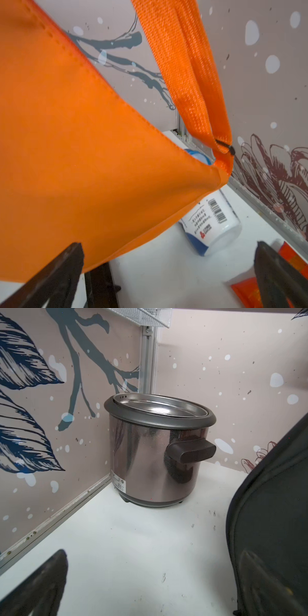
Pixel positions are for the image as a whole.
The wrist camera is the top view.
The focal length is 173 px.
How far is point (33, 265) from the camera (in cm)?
13.6
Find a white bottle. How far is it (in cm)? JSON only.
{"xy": [213, 226], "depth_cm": 19.2}
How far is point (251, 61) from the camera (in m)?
0.28
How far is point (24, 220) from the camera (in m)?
0.12
